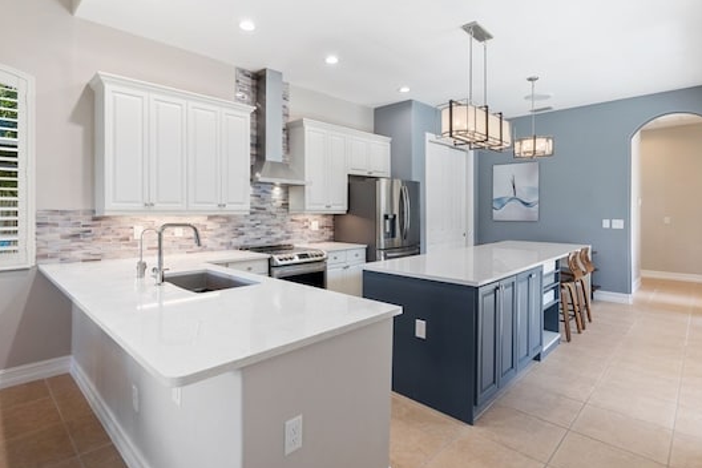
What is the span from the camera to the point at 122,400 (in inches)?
84.4

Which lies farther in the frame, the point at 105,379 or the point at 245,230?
the point at 245,230

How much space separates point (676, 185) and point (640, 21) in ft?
18.1

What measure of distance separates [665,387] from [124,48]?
17.2 ft

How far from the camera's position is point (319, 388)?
4.98 ft

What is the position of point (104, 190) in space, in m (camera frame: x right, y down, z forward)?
(-1.99, -0.35, 3.01)

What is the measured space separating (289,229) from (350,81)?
1.98m

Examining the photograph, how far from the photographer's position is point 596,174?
19.3ft

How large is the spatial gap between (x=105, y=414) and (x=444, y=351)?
2154 mm

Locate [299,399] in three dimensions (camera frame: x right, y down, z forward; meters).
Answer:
(-0.19, 0.61, 1.45)

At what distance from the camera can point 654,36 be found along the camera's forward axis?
3535mm

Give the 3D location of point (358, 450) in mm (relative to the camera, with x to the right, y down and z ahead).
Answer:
(27, 925, 1715)

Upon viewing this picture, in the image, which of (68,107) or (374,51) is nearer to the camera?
(68,107)

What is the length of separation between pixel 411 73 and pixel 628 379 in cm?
357

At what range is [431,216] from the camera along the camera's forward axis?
601 centimetres

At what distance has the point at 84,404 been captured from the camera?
2.63 metres

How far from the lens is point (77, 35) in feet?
10.0

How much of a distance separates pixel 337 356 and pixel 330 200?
11.3ft

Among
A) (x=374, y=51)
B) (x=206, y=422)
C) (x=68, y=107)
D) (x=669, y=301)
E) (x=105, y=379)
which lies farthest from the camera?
(x=669, y=301)

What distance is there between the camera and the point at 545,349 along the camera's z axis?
12.1ft

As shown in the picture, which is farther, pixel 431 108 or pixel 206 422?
pixel 431 108

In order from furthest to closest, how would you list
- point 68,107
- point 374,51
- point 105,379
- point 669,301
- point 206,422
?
point 669,301 → point 374,51 → point 68,107 → point 105,379 → point 206,422

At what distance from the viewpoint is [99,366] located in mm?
2508
